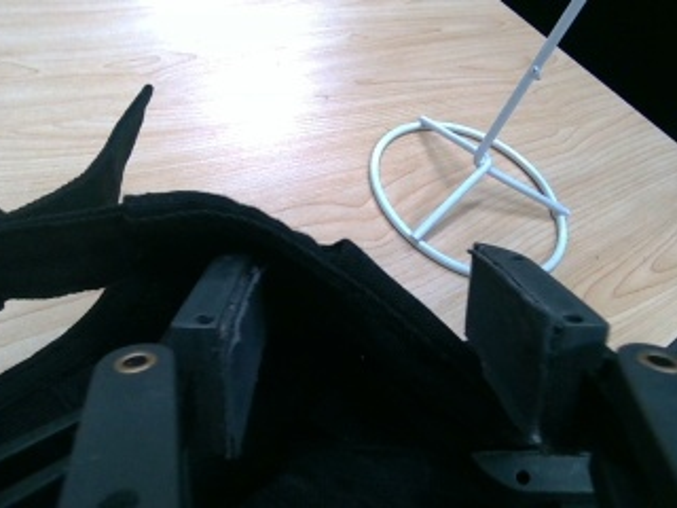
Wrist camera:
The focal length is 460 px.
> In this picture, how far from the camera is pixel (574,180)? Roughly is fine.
Estimated at 35 cm.
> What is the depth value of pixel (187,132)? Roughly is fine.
26 cm or so.
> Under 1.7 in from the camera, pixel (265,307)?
no
